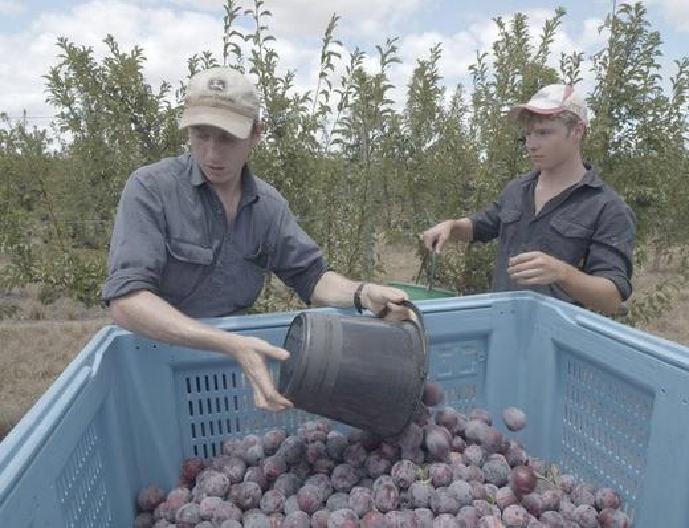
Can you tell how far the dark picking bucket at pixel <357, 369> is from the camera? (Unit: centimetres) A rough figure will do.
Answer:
I'd say 179 centimetres.
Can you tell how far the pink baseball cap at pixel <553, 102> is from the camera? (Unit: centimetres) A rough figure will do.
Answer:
I'd say 260 centimetres.
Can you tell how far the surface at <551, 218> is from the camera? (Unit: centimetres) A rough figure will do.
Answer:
I'd say 259 centimetres.
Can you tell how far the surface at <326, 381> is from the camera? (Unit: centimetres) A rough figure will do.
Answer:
I'd say 177 centimetres.
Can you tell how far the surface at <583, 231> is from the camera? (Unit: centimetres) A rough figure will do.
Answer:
I'd say 250 centimetres.
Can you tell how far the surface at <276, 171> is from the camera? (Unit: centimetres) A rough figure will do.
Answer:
I'd say 348 centimetres.
